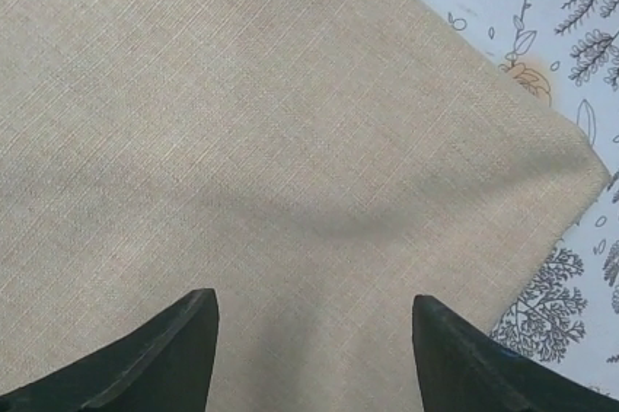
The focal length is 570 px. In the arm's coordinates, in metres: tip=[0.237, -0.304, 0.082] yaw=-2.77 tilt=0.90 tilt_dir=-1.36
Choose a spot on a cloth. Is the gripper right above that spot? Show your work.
Cloth: at (152, 92)
Going straight down, the gripper lands at: (282, 286)
Error right in the image ≈ -0.047 m
Error up in the image ≈ 0.068 m
Image right, in the arm's axes = (cos(yaw), sin(yaw)) = (cos(-2.77), sin(-2.77)) = (-0.932, -0.363)
Image up, in the arm's axes = (-sin(yaw), cos(yaw)) = (0.363, -0.932)
Move = error right * image right + error up * image up = -0.047 * (-0.932, -0.363) + 0.068 * (0.363, -0.932) = (0.068, -0.046) m
New position = tip + move = (0.237, -0.304) + (0.068, -0.046) = (0.305, -0.350) m
Length of the move = sqrt(0.068^2 + (-0.046)^2) = 0.082 m
Lined up (within 0.02 m)? 0.082 >= 0.02, so no
